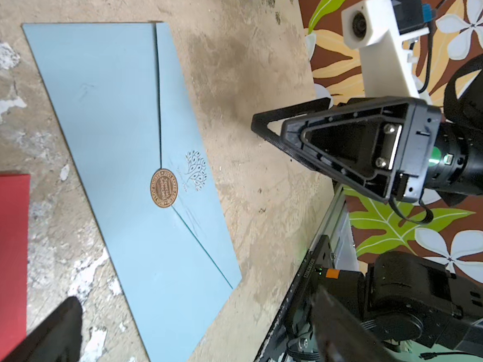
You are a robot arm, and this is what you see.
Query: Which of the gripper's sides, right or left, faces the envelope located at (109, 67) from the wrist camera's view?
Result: Left
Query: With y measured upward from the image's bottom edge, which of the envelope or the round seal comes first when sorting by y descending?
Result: The envelope
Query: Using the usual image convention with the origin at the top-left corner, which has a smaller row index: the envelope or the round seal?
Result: The envelope
